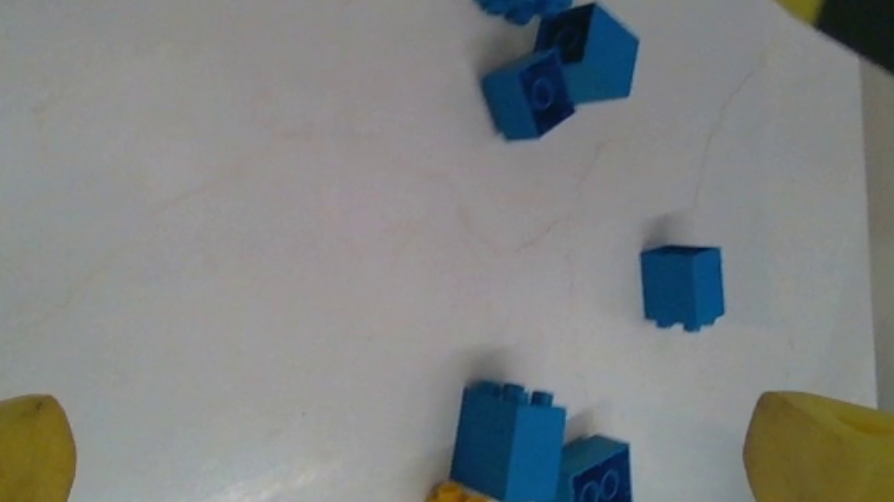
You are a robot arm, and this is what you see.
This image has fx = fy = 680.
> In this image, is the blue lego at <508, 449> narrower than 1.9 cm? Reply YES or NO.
NO
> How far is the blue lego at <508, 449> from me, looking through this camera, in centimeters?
roughly 26.4 cm
